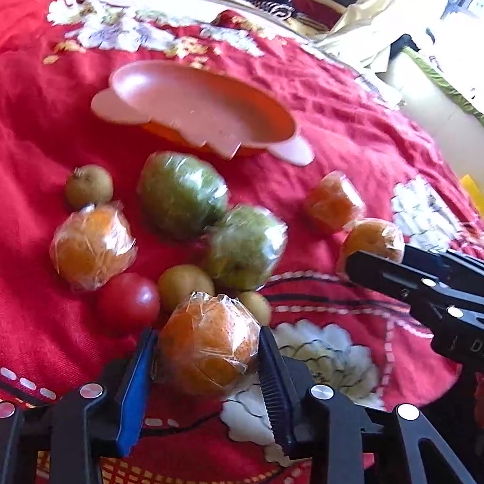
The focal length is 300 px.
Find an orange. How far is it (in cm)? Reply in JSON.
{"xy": [209, 340], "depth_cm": 9.9}
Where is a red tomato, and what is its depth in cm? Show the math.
Location: (128, 301)
Edge pixels: (97, 302), (159, 302)
Apparent span = 159 - 97 = 62 px
Real span ~ 2.8 cm
Distance from the camera = focal length * real span / apparent span = 300 * 2.8 / 62 = 13.5 cm
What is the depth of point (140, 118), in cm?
16.3
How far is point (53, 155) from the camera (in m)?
0.164
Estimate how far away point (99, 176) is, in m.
0.146
